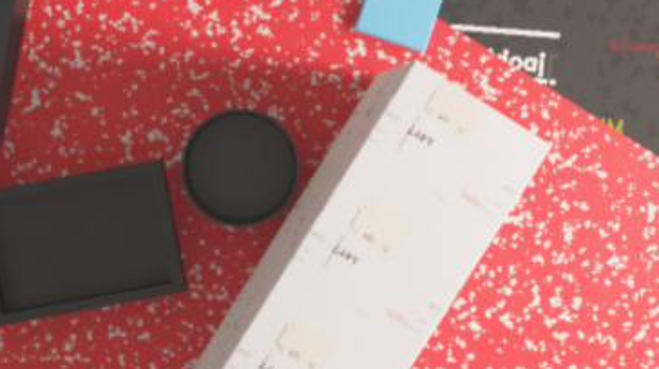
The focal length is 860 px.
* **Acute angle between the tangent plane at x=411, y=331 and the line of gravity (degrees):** 90
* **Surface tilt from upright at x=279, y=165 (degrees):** 90
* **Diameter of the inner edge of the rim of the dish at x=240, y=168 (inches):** 2.1
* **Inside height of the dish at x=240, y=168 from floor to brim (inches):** 0.7
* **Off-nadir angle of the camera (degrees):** 6
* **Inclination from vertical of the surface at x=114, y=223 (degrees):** 90
